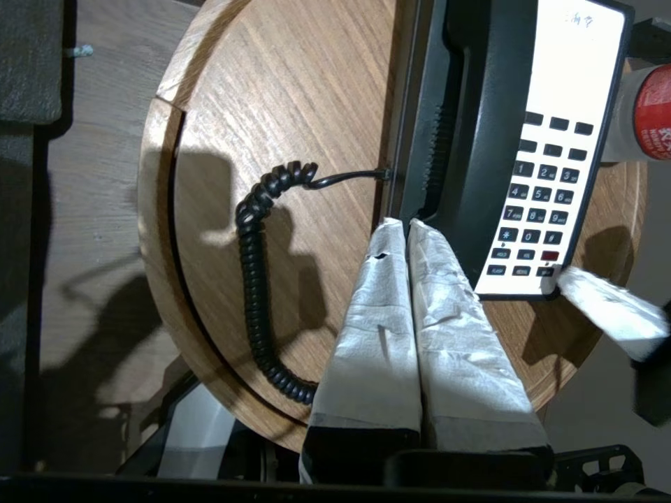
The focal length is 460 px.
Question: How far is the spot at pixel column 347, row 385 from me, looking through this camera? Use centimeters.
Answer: 8.1 centimeters

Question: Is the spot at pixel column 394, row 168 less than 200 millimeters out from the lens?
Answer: nope

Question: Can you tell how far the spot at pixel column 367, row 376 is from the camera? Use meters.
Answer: 0.082 meters

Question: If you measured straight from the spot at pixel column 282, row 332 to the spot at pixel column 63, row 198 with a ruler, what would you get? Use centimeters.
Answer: 65.8 centimeters

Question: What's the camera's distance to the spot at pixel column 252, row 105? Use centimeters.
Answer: 28.4 centimeters

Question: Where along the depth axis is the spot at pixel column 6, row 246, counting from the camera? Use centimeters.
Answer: 61.4 centimeters

